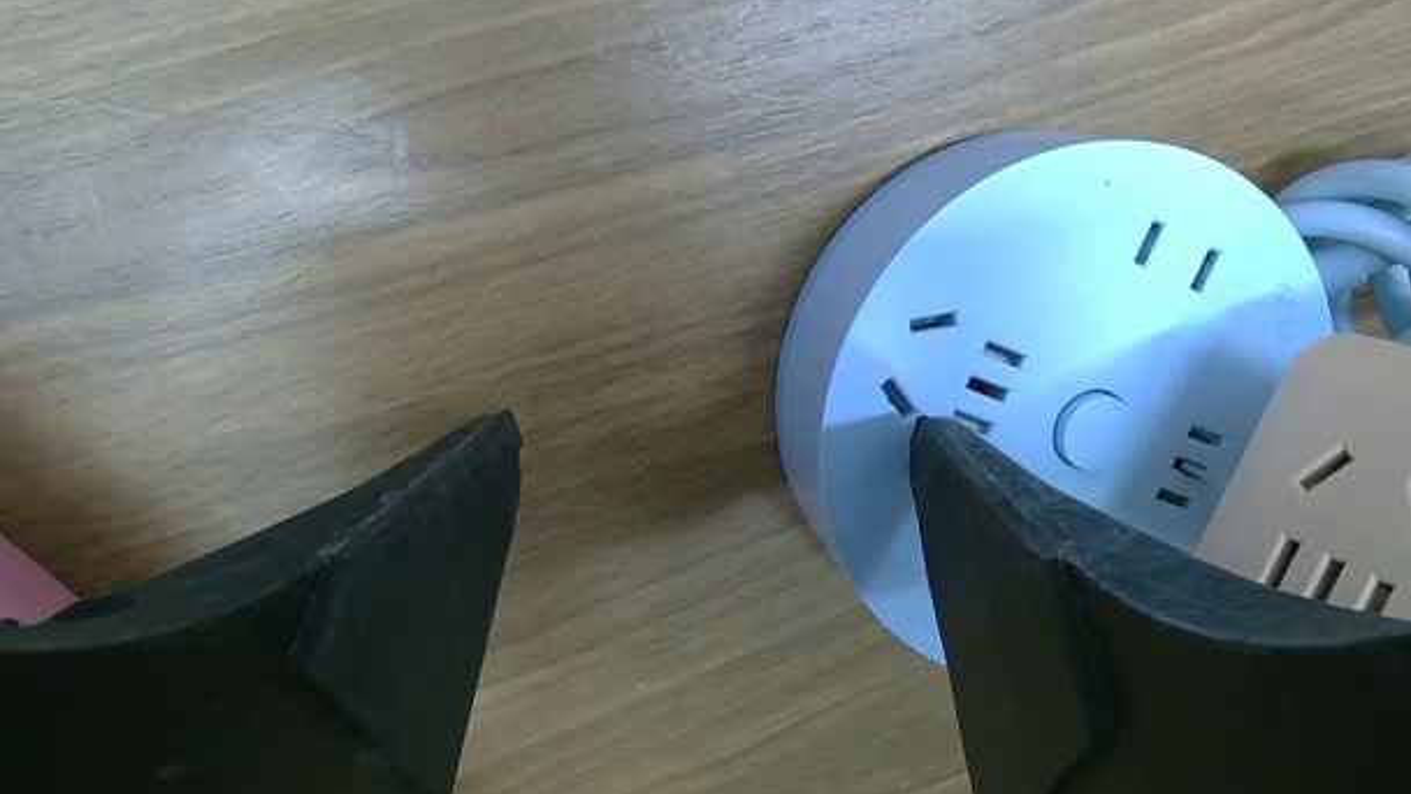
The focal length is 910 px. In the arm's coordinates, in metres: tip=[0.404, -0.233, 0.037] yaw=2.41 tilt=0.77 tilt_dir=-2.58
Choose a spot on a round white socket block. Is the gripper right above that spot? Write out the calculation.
Round white socket block: at (1105, 302)
Where the gripper would land: (689, 403)
Error right in the picture: about 0.066 m
Error up in the picture: about 0.020 m
Picture right, in the arm's axes = (cos(yaw), sin(yaw)) = (cos(2.41), sin(2.41)) = (-0.744, 0.668)
Picture up, in the arm's axes = (-sin(yaw), cos(yaw)) = (-0.668, -0.744)
Move = error right * picture right + error up * picture up = 0.066 * (-0.744, 0.668) + 0.020 * (-0.668, -0.744) = (-0.062, 0.029) m
Goal = tip + move = (0.404, -0.233) + (-0.062, 0.029) = (0.342, -0.204) m
Length of the move = sqrt((-0.062)^2 + 0.029^2) = 0.068 m
Lined up (within 0.02 m)? 0.068 >= 0.02, so no
